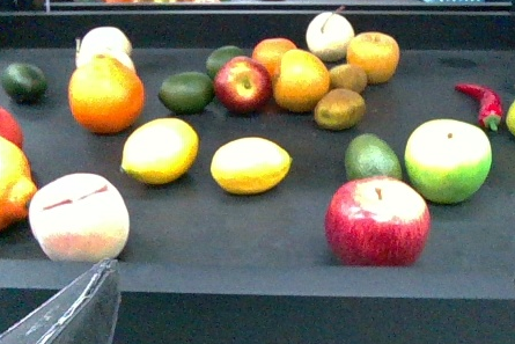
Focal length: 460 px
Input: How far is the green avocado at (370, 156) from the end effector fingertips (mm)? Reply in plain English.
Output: Straight-line range from the fingertips to the green avocado at (370, 156): 390 mm.
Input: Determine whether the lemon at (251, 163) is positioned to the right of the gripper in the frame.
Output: No.
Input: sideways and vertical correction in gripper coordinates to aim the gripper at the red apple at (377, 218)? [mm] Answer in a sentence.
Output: The in-plane displacement from the gripper axis to the red apple at (377, 218) amounts to 68 mm right and 134 mm down.
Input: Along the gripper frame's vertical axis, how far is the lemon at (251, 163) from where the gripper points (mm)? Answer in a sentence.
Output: The up/down offset of the lemon at (251, 163) from the tool axis, in the gripper frame, is 160 mm down.
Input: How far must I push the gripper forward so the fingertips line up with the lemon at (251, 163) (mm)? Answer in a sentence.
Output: Only counting the approach direction, the lemon at (251, 163) is forward of the fingertip plane by 343 mm.
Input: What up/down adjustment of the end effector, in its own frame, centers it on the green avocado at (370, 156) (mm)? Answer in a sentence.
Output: The up/down move of the end effector in its own frame that lines it up with the green avocado at (370, 156) is 154 mm down.
